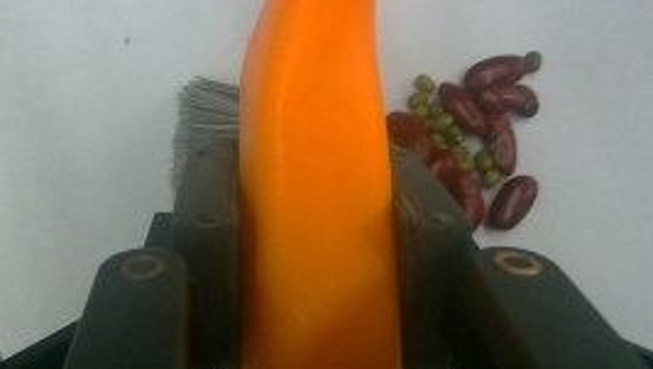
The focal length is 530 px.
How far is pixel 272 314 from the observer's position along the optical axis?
75 millimetres

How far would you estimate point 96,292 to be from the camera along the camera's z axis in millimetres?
64

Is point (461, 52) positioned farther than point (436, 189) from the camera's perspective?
Yes

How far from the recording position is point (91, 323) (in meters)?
0.057

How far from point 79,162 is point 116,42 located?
0.036 meters

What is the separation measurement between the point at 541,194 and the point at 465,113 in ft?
0.088

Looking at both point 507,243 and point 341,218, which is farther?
point 507,243

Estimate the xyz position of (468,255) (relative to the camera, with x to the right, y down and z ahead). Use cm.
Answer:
(1.9, 1.0, 7.7)

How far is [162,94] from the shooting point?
143 mm

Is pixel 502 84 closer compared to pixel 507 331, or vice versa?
pixel 507 331

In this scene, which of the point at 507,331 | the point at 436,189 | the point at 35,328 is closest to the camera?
the point at 507,331

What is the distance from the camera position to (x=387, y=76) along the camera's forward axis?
14.4 cm

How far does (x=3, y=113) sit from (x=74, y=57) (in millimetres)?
26

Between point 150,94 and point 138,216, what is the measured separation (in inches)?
1.35

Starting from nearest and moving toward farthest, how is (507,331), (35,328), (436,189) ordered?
(507,331), (436,189), (35,328)

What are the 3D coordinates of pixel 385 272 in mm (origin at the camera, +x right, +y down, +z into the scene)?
(8, 13, 80)

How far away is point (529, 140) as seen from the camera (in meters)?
0.140

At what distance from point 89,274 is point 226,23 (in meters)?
0.079

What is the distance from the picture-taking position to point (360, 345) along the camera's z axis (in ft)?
0.250

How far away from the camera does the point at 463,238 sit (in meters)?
0.079

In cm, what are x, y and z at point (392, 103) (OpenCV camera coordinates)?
(1.7, -2.1, 14.3)

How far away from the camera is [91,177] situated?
0.455 feet
